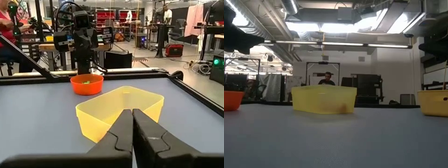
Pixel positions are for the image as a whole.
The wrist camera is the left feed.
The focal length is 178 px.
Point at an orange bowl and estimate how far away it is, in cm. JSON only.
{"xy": [86, 87], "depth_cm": 59.3}
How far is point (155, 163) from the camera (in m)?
0.065
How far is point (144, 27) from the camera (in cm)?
534.0
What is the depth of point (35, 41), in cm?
202.5
